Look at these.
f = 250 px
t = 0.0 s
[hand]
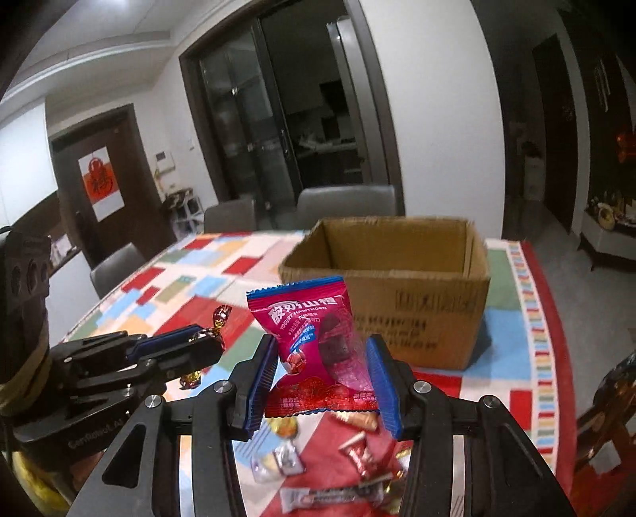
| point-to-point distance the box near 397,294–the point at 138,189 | 254.3 centimetres |
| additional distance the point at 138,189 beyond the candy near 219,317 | 162.3 centimetres |
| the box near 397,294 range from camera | 23.1 centimetres |
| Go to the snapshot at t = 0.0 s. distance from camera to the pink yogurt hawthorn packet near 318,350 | 10.4 centimetres |
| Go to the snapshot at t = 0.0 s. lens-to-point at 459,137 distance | 95.4 centimetres |
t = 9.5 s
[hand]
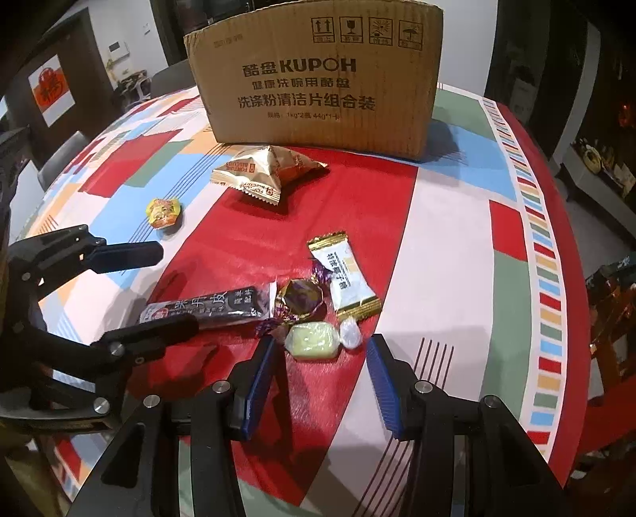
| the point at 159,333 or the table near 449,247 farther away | the table near 449,247 |
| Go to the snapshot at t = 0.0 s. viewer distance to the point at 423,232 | 32.8 centimetres |
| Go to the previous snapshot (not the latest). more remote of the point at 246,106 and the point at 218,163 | the point at 218,163 |
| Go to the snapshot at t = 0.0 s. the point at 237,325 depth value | 45.5 centimetres |
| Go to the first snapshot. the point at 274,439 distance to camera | 25.0 centimetres |
